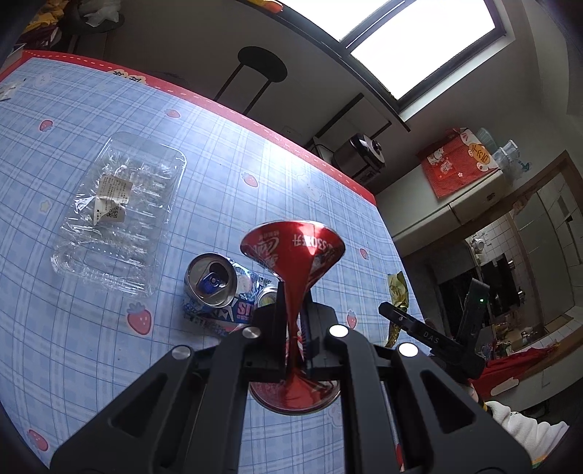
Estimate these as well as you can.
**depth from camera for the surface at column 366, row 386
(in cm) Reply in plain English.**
Along the camera's viewing axis, the surface at column 366, row 386 is 4.7 cm out.

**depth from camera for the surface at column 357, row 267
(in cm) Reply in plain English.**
Along the camera's viewing axis, the surface at column 357, row 267 is 40.7 cm out.

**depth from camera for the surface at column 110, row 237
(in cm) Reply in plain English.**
Along the camera's viewing axis, the surface at column 110, row 237 is 16.7 cm out.

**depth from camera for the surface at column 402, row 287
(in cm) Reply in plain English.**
Along the camera's viewing axis, the surface at column 402, row 287 is 28.4 cm out.

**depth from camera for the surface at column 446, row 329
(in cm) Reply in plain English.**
Along the camera's viewing axis, the surface at column 446, row 329 is 252.0 cm out.

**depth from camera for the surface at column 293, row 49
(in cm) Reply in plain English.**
Along the camera's viewing axis, the surface at column 293, row 49 is 83.4 cm out.

